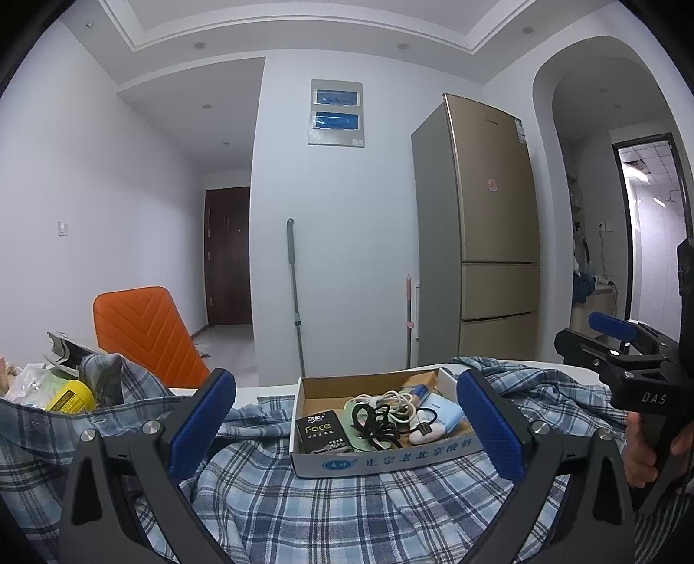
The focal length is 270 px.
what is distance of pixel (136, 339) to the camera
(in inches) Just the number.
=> 25
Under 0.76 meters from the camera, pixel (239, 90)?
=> no
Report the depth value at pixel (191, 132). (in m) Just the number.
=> 2.18
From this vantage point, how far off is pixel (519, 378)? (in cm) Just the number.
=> 36
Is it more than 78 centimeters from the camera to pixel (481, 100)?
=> yes
